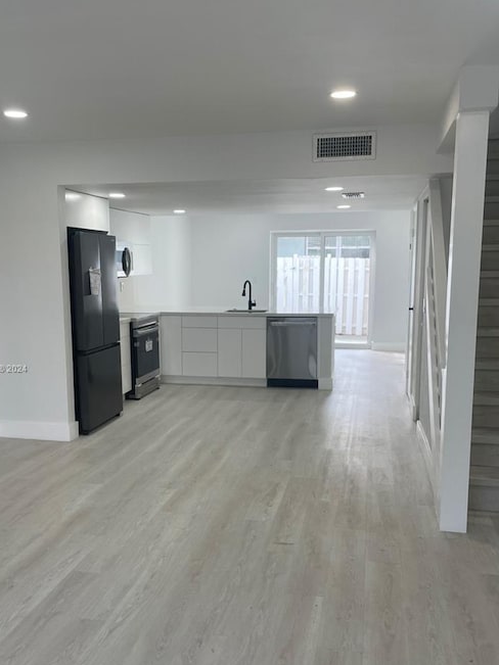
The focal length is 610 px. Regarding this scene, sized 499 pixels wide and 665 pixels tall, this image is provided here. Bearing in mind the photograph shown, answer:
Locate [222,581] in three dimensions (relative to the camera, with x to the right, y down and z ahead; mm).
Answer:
(-129, 1187, 2822)

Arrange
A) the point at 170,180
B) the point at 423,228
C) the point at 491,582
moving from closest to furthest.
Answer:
the point at 491,582 < the point at 170,180 < the point at 423,228

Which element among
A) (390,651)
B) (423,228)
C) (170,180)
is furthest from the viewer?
(423,228)

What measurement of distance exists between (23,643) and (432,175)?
395 centimetres

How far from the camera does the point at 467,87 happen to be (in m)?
3.15

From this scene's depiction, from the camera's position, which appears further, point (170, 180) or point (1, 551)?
point (170, 180)

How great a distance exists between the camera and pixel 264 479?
424 centimetres

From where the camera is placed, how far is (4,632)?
2390 mm

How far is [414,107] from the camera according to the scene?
3.94 meters

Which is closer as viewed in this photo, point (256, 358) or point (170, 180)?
point (170, 180)

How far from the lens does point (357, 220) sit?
410 inches

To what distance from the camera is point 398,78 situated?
3.32 m

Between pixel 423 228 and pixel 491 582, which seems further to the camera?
pixel 423 228

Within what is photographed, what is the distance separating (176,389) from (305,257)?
4.38 m

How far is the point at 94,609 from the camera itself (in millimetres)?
2577

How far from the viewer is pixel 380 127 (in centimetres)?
445

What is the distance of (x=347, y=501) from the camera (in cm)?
385

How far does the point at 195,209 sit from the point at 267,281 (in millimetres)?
3314

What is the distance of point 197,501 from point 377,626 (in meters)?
1.60

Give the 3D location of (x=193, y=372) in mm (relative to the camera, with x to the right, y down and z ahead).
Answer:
(-706, 507, 7634)

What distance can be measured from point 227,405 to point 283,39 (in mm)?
4389

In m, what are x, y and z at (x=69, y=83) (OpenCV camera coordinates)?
(-0.96, -1.32, 3.26)

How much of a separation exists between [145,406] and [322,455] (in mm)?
2408
